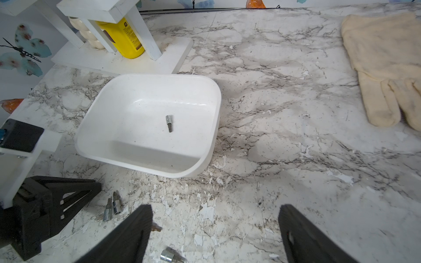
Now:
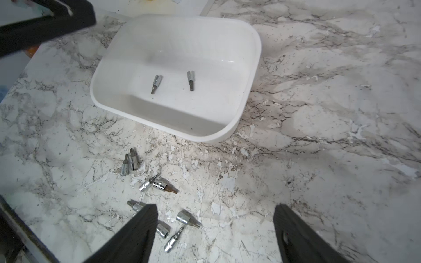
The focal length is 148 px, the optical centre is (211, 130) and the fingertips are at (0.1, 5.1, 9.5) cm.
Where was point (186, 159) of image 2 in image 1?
[168, 195]
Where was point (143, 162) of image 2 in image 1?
[126, 204]
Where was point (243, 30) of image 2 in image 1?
[207, 83]
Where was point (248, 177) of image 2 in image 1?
[225, 204]
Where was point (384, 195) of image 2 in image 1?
[334, 202]
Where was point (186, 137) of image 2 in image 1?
[166, 175]
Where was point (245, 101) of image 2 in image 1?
[216, 135]
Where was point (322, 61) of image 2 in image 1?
[272, 99]
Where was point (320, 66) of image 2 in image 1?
[271, 102]
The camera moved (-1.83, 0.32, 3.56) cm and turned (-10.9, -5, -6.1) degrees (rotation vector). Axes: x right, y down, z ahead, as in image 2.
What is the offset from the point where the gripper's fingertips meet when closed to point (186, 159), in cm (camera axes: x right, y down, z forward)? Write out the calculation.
Match in image 1: (168, 195)
Lens distortion: small
With the camera's turn undone = (168, 195) rotated by (10.9, 5, 6.1) degrees = (179, 159)
Parallax in x = 179 - 186 = -7 px, too small to triangulate
Estimated depth: about 23.0 cm
Right of the camera: about -3.8 cm
Down from the camera: about 4.3 cm
From the fingertips = (right, down, depth) - fingertips = (-3.8, 4.3, 23.0) - (0.1, 5.1, 9.5) = (-3.9, -0.8, 13.5) cm
If I closed now, would that point be between the fingertips? no
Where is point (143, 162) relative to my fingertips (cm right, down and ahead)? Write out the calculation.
Match in image 1: (126, 204)
Lens distortion: small
With the camera's turn undone = (126, 204) rotated by (10.9, 5, 6.1) degrees = (142, 162)
Parallax in x = 142 - 143 = -1 px, too small to triangulate
Estimated depth: about 24.7 cm
Right of the camera: about -11.4 cm
Down from the camera: about 4.9 cm
From the fingertips = (right, down, depth) - fingertips = (-11.4, 4.9, 24.7) - (0.1, 5.1, 9.5) = (-11.5, -0.2, 15.2) cm
If I closed now, would that point be between the fingertips? no
